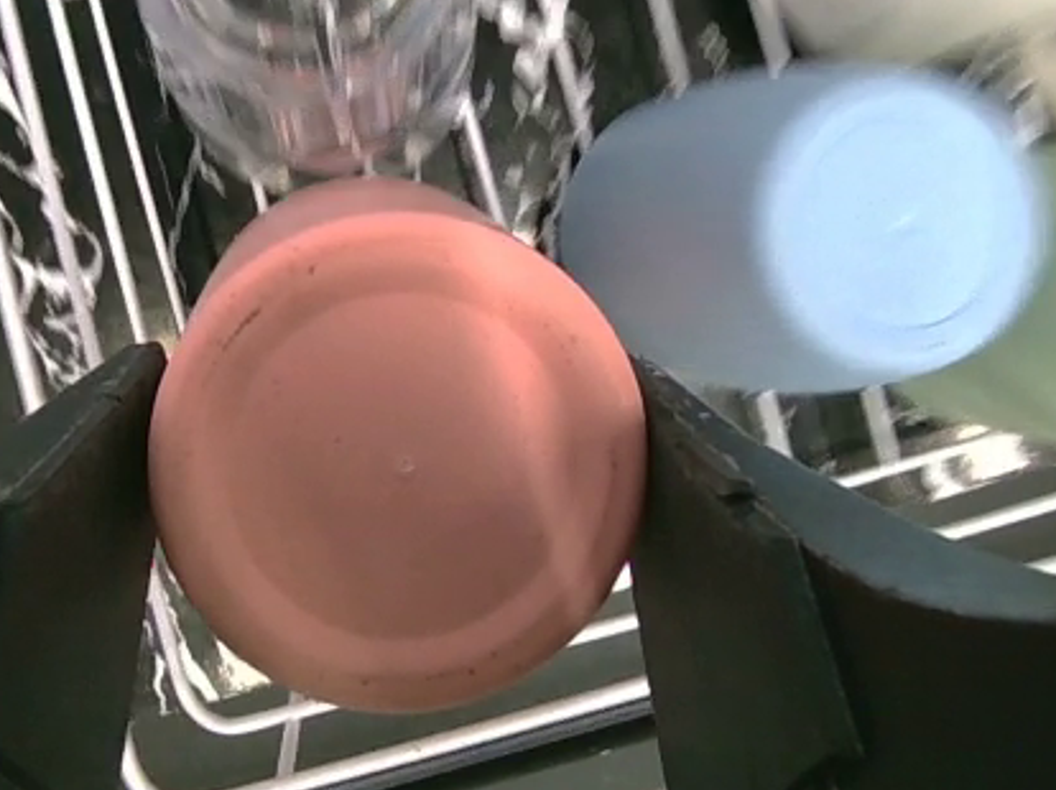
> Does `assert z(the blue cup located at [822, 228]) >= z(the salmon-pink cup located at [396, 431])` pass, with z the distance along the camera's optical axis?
yes
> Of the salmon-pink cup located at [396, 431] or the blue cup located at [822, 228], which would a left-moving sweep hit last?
the salmon-pink cup
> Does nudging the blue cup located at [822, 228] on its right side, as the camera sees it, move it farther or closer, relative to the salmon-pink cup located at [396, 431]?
closer
